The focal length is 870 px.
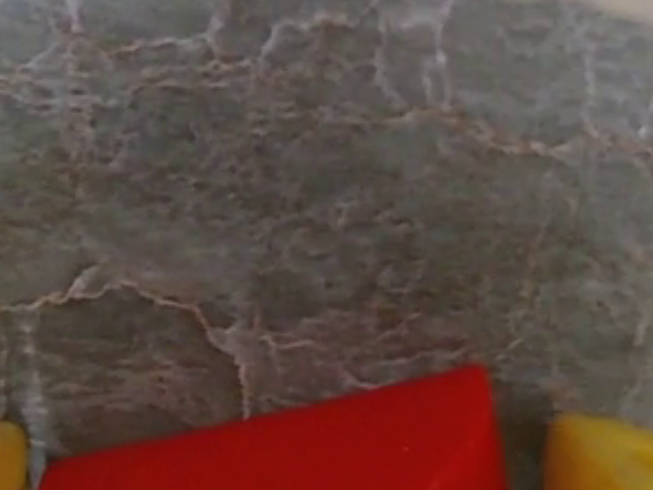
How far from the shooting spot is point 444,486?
0.080 metres

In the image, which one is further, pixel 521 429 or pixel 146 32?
pixel 521 429

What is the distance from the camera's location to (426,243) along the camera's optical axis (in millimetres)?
87

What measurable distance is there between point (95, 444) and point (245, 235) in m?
0.029

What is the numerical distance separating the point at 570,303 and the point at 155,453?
45mm

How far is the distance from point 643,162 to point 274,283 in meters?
0.038

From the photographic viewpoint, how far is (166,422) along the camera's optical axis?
93mm

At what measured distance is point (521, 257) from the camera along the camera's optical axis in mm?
88

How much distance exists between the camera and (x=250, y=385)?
9.2 cm

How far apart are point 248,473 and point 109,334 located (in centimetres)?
1.9

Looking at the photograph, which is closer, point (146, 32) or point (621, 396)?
point (146, 32)

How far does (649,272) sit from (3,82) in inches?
2.60

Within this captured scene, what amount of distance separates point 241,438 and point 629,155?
47mm

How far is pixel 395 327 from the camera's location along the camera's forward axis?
90 mm

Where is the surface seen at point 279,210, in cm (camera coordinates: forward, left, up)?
(8.4, 0.5, 0.3)

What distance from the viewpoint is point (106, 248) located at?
0.276 feet

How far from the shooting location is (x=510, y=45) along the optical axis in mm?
79

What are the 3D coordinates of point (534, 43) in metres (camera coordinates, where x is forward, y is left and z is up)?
(0.079, -0.019, 0.019)

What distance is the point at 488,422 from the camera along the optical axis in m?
0.087

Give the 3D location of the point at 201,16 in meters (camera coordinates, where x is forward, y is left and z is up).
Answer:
(0.075, 0.011, 0.021)
